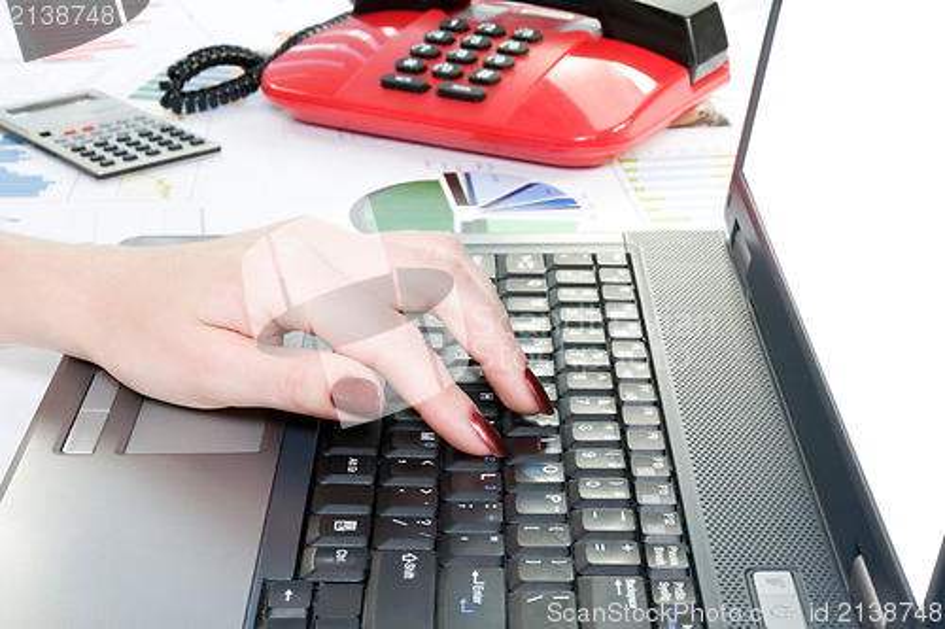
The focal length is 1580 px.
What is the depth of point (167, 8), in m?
0.97
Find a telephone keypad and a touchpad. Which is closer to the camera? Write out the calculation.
Telephone keypad: at (462, 59), depth ≈ 79.5 cm
Touchpad: at (195, 429), depth ≈ 57.8 cm
Depths: 57.8 < 79.5
Answer: touchpad
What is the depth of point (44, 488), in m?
0.54
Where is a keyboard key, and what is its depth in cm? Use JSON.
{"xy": [615, 599], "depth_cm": 50.8}
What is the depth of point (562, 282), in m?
0.64
